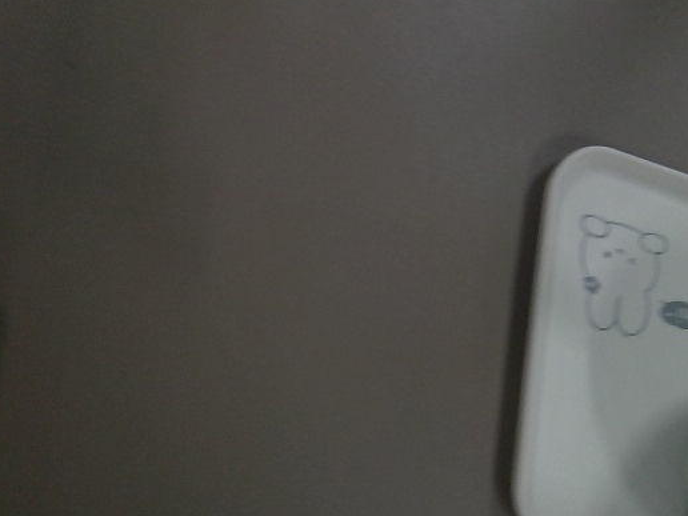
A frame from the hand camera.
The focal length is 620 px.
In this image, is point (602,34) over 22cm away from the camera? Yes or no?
yes
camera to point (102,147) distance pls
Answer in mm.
279mm
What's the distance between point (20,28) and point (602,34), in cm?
30.3cm
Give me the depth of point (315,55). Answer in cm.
31.1cm
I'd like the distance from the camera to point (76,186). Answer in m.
0.274m
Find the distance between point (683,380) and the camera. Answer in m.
0.349m
